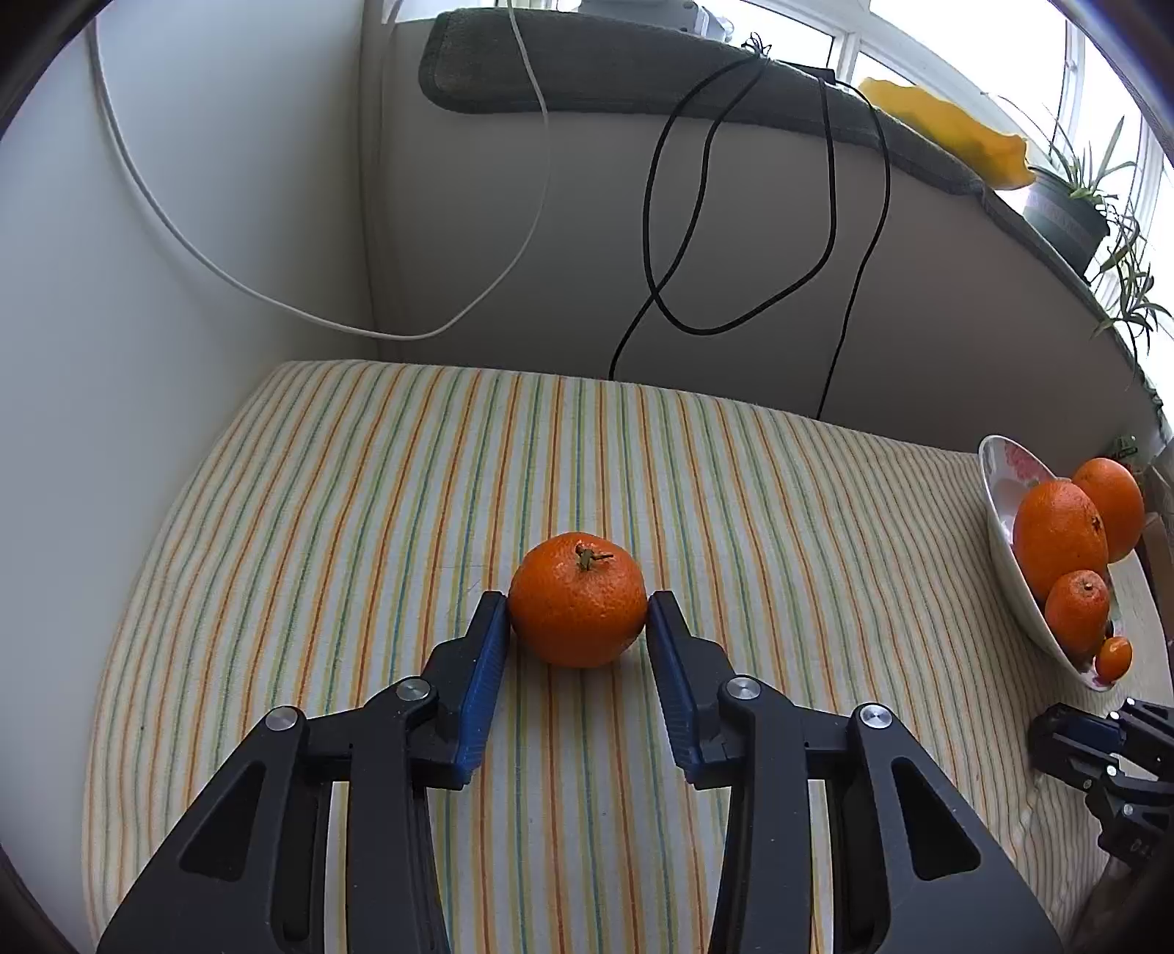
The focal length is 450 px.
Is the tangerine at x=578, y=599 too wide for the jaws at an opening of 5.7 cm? nope
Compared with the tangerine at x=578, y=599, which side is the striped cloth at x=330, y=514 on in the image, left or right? left
